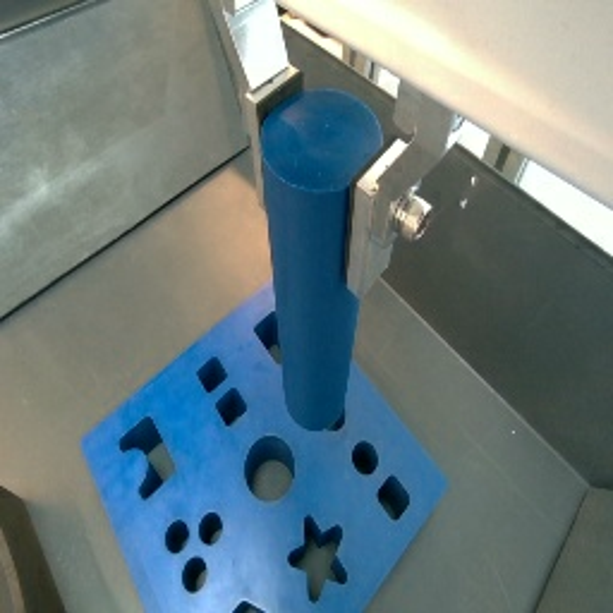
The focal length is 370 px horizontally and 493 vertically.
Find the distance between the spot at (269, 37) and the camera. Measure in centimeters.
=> about 12.4 cm
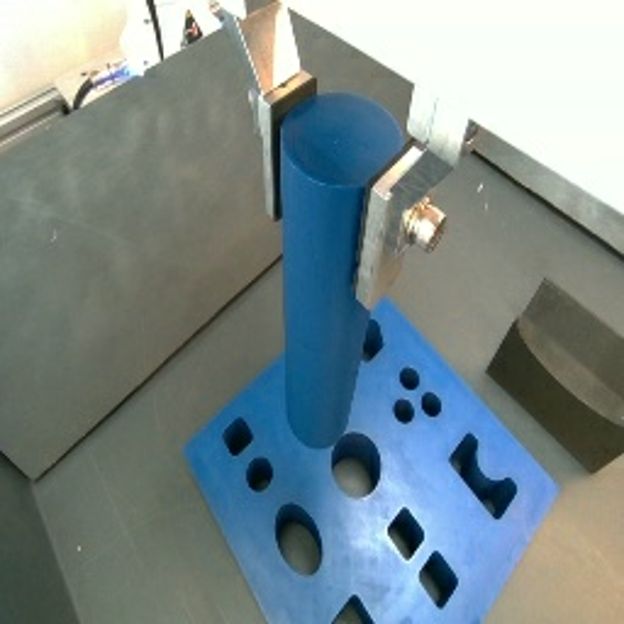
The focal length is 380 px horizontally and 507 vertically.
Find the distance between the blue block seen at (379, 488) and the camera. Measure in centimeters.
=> about 31.2 cm
